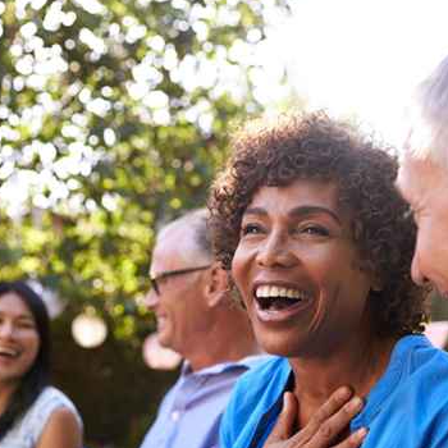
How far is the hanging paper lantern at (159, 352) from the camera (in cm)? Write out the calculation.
Edges: (145, 338), (177, 367)
Actual size ≈ 28.0 cm
Apparent size = sqrt((177 - 145)^2 + (367 - 338)^2) = 43 px
Focal length ≈ 1070 px
Depth = focal length * actual size / apparent size = 1070 * 28.0 / 43 = 696.7 cm
